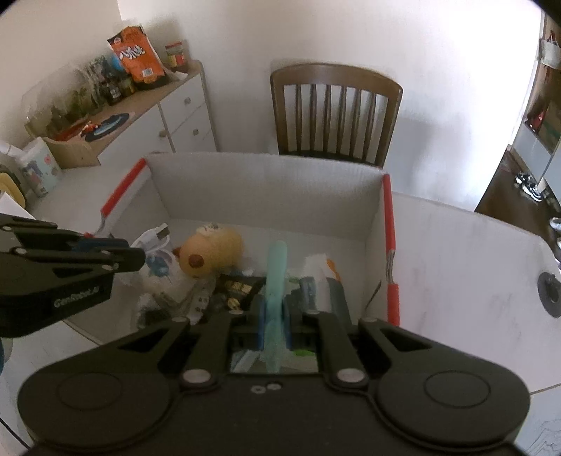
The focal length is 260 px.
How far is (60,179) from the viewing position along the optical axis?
0.477 m

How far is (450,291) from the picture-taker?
10.24 inches

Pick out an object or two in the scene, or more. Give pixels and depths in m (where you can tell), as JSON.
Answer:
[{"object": "plush ball", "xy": [210, 254], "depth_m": 0.229}, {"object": "pale green stick", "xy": [275, 277], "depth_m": 0.145}, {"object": "black disc", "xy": [551, 295]}]

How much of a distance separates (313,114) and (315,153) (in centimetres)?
15.9

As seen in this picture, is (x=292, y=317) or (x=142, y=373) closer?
(x=142, y=373)

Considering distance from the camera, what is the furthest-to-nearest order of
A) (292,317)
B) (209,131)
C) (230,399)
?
(209,131) > (292,317) > (230,399)

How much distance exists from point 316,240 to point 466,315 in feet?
0.693

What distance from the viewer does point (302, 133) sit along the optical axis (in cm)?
95.4

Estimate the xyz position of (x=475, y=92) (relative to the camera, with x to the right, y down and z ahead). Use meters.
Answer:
(0.728, -0.537, 0.623)

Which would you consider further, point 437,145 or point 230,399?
point 437,145

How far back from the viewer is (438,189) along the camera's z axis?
3.324 feet

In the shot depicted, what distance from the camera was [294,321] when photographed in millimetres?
99

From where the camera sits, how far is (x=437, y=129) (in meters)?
0.805

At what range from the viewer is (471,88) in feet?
2.025

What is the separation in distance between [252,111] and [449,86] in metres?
0.779

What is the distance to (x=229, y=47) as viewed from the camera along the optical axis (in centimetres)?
75.4

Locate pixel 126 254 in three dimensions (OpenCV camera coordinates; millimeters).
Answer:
(-99, 9, 154)

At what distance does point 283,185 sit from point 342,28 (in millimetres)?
755
